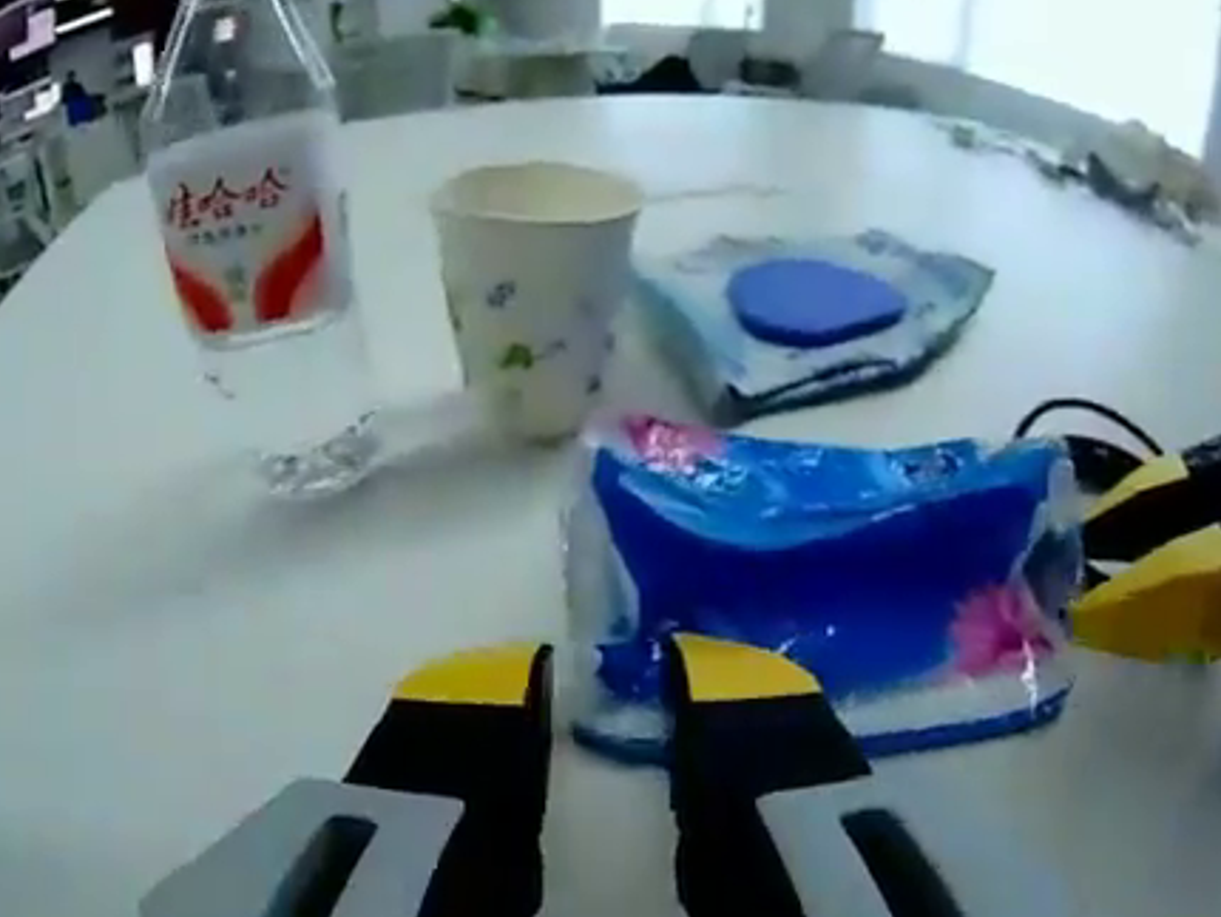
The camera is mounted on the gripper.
Input: Pulled directly away from the camera, would the blue plastic packet @ (x=915, y=574) lead the way ahead of the blue disc?
Output: no
Input: If the blue plastic packet @ (x=915, y=574) got shoved away from the paper cup, would it move to the right from the camera's view?
Output: yes
Input: In which direction, left or right, would the blue plastic packet @ (x=915, y=574) travel across the frame if it were taken away from the middle?
Output: right
Input: Which way do you tap the blue disc, right or left in this view, to open the gap between it and the paper cup?
Output: right
Input: Under the rule 'ignore the paper cup unless it is the nearer of it and the blue disc to the lens', is the paper cup ignored?
Output: no
